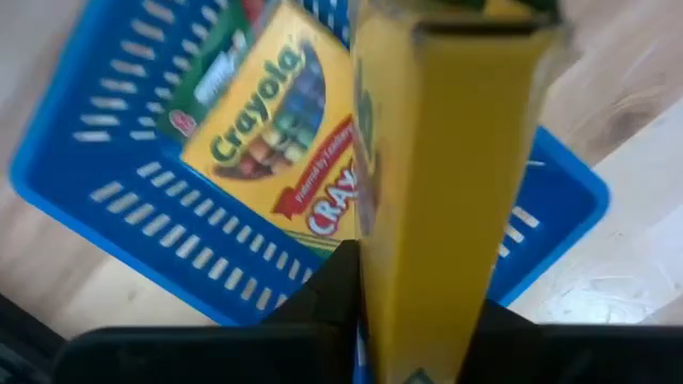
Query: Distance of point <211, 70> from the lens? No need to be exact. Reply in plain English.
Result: Around 5 inches.
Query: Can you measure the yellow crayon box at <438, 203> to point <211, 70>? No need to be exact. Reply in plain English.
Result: It comes to 5 inches.
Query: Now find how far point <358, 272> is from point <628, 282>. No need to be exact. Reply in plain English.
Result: The distance is about 7 inches.
